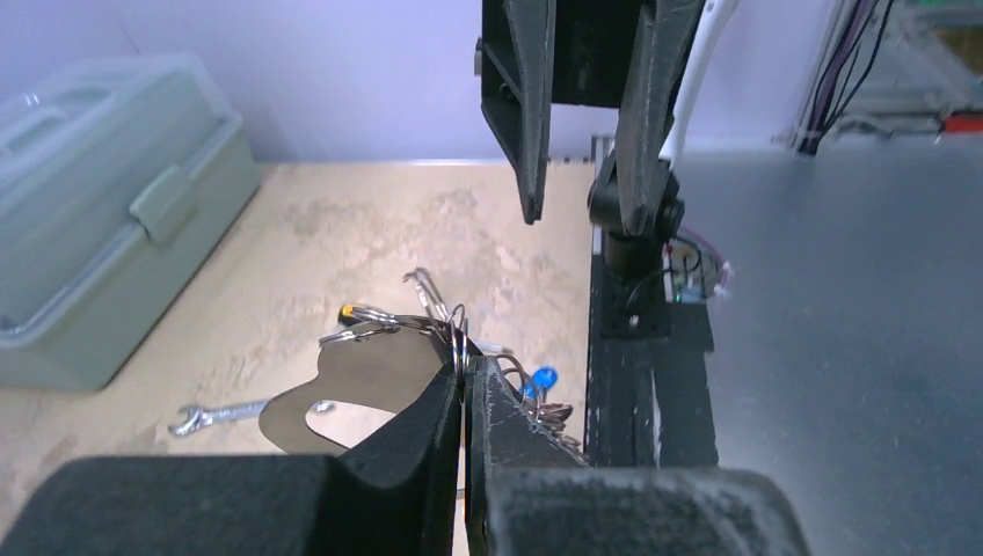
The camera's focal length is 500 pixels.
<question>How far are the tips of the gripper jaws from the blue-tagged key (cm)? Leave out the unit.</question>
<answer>36.1</answer>
